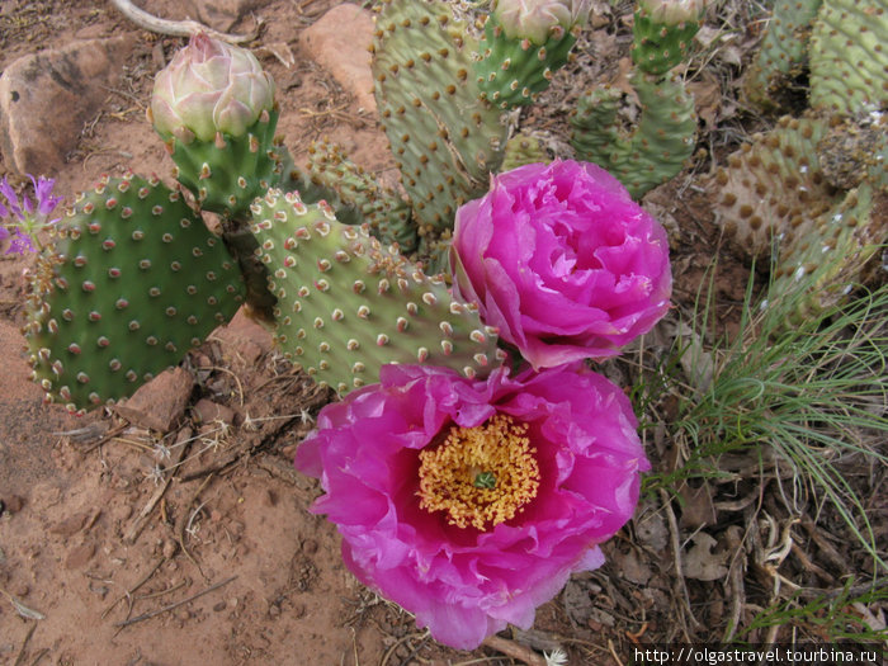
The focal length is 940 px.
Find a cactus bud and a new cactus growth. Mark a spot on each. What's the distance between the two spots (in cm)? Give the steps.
Cactus bud: at (209, 91), depth ≈ 20.3 cm
New cactus growth: at (358, 300), depth ≈ 20.0 cm
Gap in the image plane ≈ 5.6 cm
Depth gap = 20.3 - 20.0 = 0.3 cm
Distance = sqrt(gap in the image plane^2 + depth gap^2) = sqrt(5.6^2 + 0.3^2) = 5.6 cm
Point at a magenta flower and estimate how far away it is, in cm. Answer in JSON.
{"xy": [476, 487], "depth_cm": 20.0}
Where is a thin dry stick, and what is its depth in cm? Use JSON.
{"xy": [175, 604], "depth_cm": 26.3}
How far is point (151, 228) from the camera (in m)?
0.22
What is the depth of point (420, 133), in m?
0.26
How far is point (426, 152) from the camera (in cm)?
26.6
